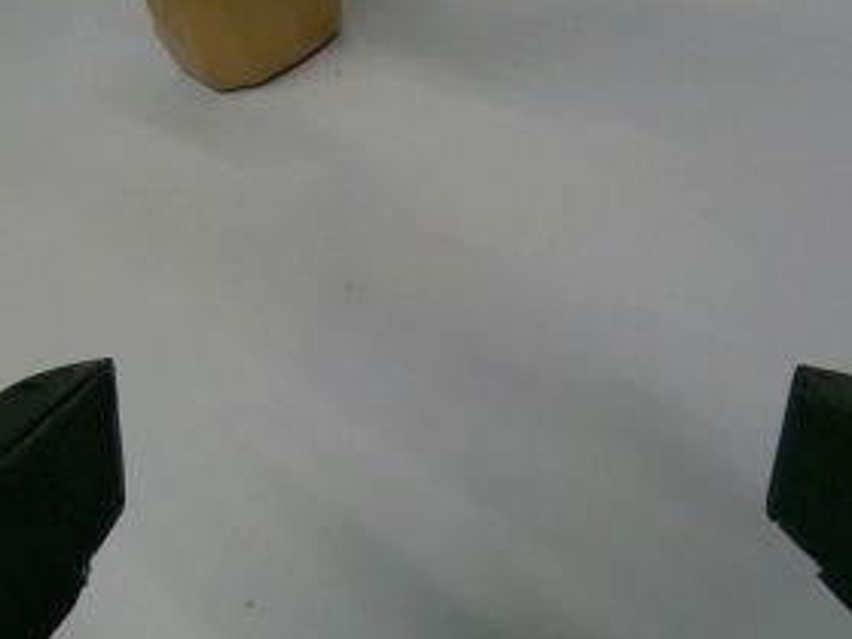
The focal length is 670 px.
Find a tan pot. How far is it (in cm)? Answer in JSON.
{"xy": [245, 16], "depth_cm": 27.3}
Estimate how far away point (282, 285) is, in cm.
21.6
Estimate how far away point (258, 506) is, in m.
0.170
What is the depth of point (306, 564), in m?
0.158
